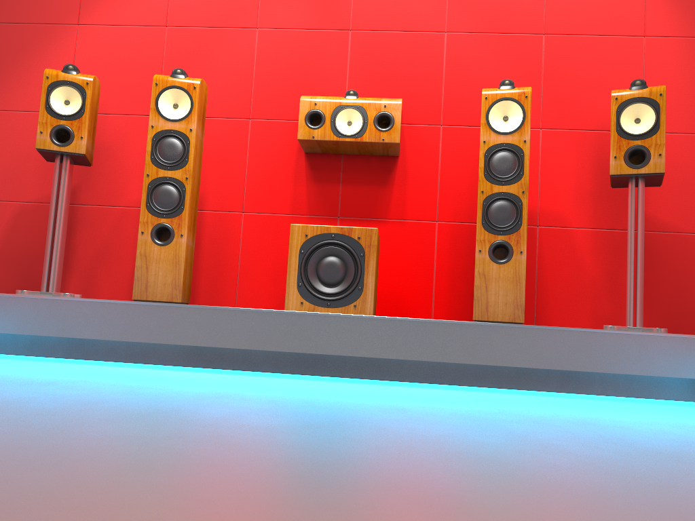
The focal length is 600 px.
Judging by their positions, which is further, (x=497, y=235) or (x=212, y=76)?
(x=212, y=76)

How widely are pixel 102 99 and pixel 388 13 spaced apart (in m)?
1.60

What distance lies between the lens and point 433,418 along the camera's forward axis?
151cm

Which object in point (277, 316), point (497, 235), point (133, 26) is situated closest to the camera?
point (277, 316)

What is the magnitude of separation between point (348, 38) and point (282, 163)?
0.75 meters

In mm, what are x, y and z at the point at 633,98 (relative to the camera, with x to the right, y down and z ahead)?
(1181, -668, 2484)

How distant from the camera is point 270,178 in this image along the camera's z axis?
123 inches

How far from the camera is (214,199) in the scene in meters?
3.14

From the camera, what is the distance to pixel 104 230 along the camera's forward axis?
10.4 ft

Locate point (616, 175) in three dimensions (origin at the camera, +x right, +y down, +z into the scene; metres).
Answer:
(1.11, -0.35, 2.48)

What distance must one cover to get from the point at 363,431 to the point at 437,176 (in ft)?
6.53

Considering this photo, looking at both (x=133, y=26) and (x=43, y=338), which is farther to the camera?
(x=133, y=26)

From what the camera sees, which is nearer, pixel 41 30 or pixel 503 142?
pixel 503 142

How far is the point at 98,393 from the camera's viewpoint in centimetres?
159

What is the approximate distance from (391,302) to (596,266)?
1.02 metres

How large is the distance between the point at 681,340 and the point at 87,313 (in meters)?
2.19

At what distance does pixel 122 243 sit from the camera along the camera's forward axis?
3156 mm

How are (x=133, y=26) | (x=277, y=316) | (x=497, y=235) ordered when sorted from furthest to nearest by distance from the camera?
1. (x=133, y=26)
2. (x=497, y=235)
3. (x=277, y=316)

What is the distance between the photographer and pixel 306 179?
3113 millimetres

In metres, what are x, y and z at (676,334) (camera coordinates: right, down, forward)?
(1.17, 0.26, 2.14)

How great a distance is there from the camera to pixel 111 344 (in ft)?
8.21

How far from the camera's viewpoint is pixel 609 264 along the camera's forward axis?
2.95m

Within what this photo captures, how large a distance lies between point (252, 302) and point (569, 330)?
5.14 feet
